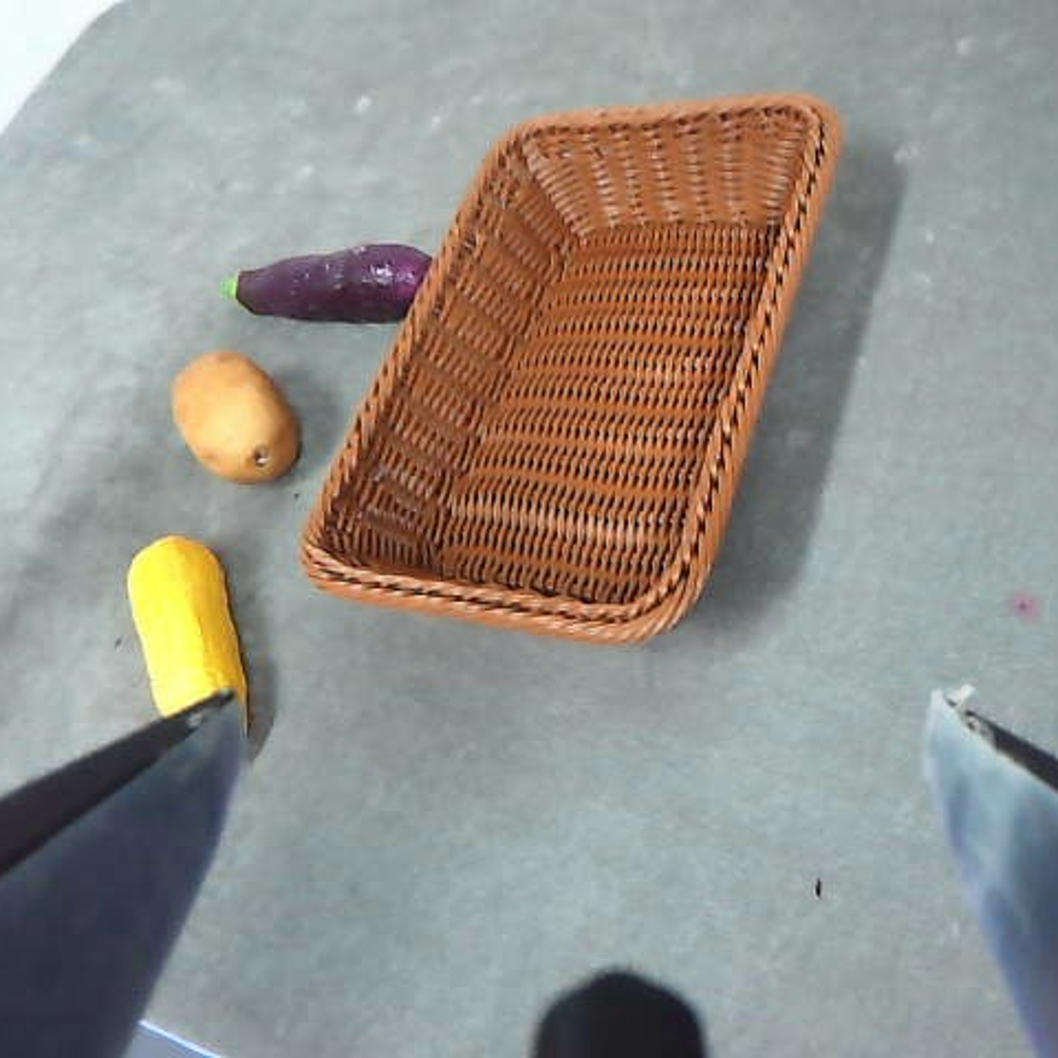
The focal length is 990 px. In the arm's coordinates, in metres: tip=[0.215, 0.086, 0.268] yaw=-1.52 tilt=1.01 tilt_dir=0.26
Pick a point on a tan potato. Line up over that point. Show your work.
Tan potato: at (234, 417)
Spot straight below the gripper: (845, 1020)
Error right in the picture ≈ -0.273 m
Error up in the picture ≈ 0.289 m
Picture right, in the arm's axes = (cos(yaw), sin(yaw)) = (cos(-1.52), sin(-1.52)) = (0.051, -0.999)
Picture up, in the arm's axes = (-sin(yaw), cos(yaw)) = (0.999, 0.051)
Move = error right × picture right + error up × picture up = -0.273 × (0.051, -0.999) + 0.289 × (0.999, 0.051) = (0.275, 0.287) m
New position = tip + move = (0.215, 0.086) + (0.275, 0.287) = (0.490, 0.373) m
Distance to move = √(0.275² + 0.287²) = 0.397 m
Lined up to begin with (within 0.02 m)? 0.397 ≥ 0.02, so no
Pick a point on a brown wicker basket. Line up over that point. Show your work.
Brown wicker basket: at (585, 360)
Spot straight below the gripper: (845, 1020)
Error right in the picture ≈ -0.090 m
Error up in the picture ≈ 0.307 m
Picture right, in the arm's axes = (cos(yaw), sin(yaw)) = (cos(-1.52), sin(-1.52)) = (0.051, -0.999)
Picture up, in the arm's axes = (-sin(yaw), cos(yaw)) = (0.999, 0.051)
Move = error right × picture right + error up × picture up = -0.090 × (0.051, -0.999) + 0.307 × (0.999, 0.051) = (0.302, 0.106) m
New position = tip + move = (0.215, 0.086) + (0.302, 0.106) = (0.517, 0.192) m
Distance to move = √(0.302² + 0.106²) = 0.320 m
Lined up to begin with (within 0.02 m)? 0.320 ≥ 0.02, so no
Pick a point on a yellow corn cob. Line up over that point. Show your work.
Yellow corn cob: at (186, 624)
Spot straight below the gripper: (845, 1020)
Error right in the picture ≈ -0.287 m
Error up in the picture ≈ 0.180 m
Picture right, in the arm's axes = (cos(yaw), sin(yaw)) = (cos(-1.52), sin(-1.52)) = (0.051, -0.999)
Picture up, in the arm's axes = (-sin(yaw), cos(yaw)) = (0.999, 0.051)
Move = error right × picture right + error up × picture up = -0.287 × (0.051, -0.999) + 0.180 × (0.999, 0.051) = (0.165, 0.296) m
New position = tip + move = (0.215, 0.086) + (0.165, 0.296) = (0.380, 0.382) m
Distance to move = √(0.165² + 0.296²) = 0.339 m
Lined up to begin with (within 0.02 m)? 0.339 ≥ 0.02, so no
